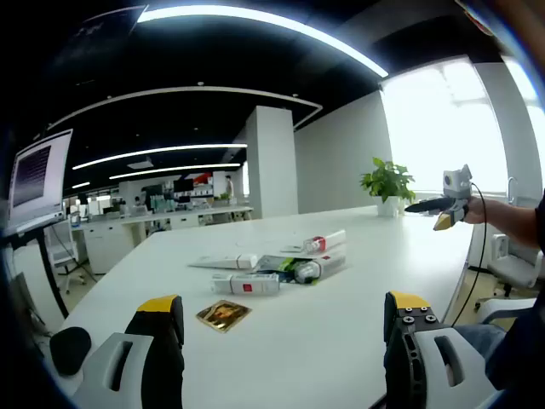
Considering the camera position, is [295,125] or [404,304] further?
[295,125]

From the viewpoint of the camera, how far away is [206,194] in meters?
5.075

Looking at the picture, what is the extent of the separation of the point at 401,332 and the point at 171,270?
46.9 centimetres

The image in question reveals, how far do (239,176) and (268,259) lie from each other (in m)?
4.982

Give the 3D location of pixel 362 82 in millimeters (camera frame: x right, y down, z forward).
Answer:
(1312, -2114, 2072)

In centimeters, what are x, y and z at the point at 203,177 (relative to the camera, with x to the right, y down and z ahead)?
(-233.2, -111.9, 502.4)

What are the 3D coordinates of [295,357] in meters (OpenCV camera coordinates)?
(0.017, 0.150, 0.145)

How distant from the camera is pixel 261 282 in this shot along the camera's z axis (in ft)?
0.926

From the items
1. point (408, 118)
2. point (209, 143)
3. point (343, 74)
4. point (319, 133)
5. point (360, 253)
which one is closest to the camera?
point (360, 253)

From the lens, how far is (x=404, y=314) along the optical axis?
6.4 centimetres

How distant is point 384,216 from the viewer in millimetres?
980

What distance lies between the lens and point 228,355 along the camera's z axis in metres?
0.146

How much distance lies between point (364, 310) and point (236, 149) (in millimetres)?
5512

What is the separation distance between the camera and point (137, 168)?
14.748ft

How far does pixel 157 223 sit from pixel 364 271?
382.1 cm

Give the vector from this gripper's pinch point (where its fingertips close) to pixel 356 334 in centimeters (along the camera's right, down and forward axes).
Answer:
(9.3, 9.2, 4.1)

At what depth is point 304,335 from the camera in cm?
18.0

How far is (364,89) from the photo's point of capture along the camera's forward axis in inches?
83.49

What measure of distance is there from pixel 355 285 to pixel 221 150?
18.080 feet

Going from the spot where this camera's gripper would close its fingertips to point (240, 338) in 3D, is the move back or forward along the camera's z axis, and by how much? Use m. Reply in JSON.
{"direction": "forward", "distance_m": 0.052}

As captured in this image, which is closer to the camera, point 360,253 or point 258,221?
point 360,253

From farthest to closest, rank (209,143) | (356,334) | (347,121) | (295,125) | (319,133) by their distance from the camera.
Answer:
(209,143) > (295,125) > (319,133) > (347,121) > (356,334)

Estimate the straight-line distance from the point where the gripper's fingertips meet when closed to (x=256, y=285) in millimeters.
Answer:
175

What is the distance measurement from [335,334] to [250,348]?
10.0 cm

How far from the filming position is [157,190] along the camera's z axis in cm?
465.8

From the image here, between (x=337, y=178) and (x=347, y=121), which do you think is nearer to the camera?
(x=347, y=121)

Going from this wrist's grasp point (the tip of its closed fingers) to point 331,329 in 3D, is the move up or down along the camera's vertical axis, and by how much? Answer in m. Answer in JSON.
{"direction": "down", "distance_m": 0.091}
